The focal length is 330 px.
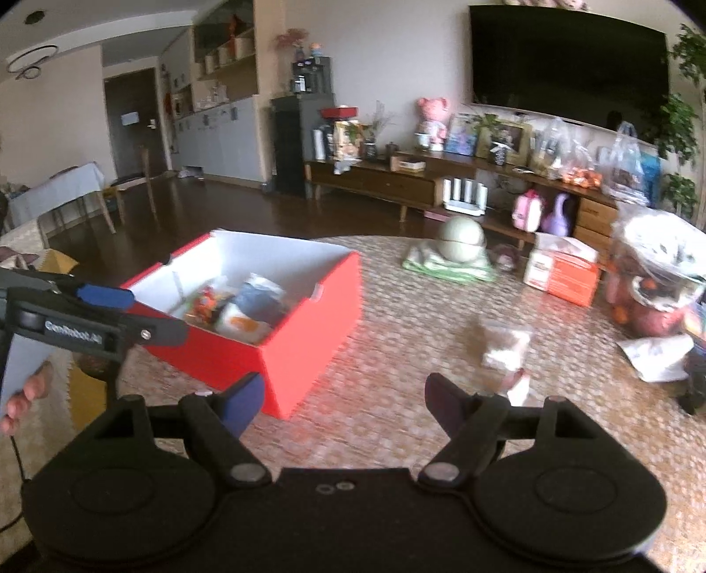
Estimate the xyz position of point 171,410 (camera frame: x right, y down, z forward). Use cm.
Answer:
(-5.0, 3.1, 8.1)

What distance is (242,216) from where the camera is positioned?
2.450 metres

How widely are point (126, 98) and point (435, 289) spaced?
556.7 centimetres

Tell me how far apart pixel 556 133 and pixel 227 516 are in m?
1.776

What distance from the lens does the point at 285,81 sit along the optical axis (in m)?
2.495

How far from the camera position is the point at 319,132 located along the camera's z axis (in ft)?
7.405

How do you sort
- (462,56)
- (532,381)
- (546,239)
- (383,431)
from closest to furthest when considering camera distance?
1. (383,431)
2. (532,381)
3. (546,239)
4. (462,56)

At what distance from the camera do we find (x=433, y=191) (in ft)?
5.924

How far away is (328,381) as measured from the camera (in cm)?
37.3

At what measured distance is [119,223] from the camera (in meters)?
2.747

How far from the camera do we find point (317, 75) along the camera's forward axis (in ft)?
7.218

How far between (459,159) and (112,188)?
10.311 feet

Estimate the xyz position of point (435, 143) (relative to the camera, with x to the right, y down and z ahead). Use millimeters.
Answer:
(559, -999, 1856)

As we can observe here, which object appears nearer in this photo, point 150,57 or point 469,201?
point 469,201

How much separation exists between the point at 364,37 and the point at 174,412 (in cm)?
265.9

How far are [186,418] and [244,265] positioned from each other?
0.474 meters

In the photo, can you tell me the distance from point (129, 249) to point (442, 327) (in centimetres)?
255.7

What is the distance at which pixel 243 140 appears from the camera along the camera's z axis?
9.539 feet

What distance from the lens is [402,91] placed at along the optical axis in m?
1.922

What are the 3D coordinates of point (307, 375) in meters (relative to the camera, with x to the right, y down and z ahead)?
(-0.044, 0.082, 0.355)

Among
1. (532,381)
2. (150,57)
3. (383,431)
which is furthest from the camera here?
(150,57)

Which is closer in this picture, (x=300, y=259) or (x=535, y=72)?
(x=300, y=259)
